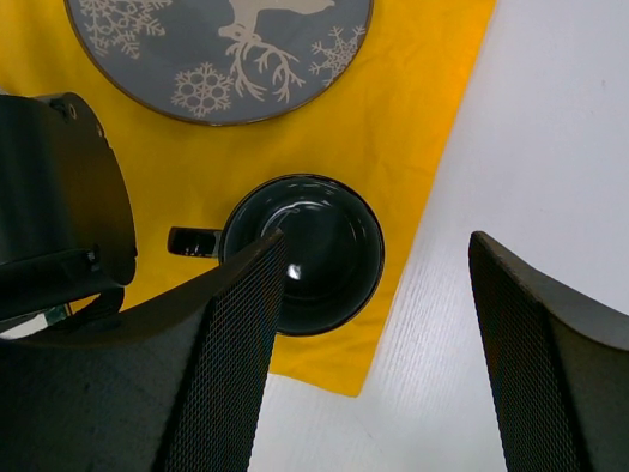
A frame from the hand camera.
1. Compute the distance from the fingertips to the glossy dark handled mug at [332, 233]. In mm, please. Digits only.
185
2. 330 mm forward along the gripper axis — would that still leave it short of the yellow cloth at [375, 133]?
nope
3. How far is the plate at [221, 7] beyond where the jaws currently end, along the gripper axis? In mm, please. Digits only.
236
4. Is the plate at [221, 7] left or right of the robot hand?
left
